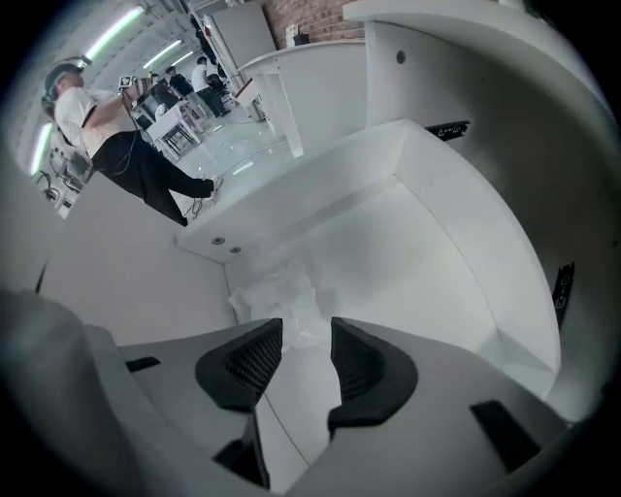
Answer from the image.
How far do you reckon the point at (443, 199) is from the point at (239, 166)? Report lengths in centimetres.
162.1 cm
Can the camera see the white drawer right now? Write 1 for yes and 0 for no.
1
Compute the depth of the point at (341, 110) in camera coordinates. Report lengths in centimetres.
54.1 cm
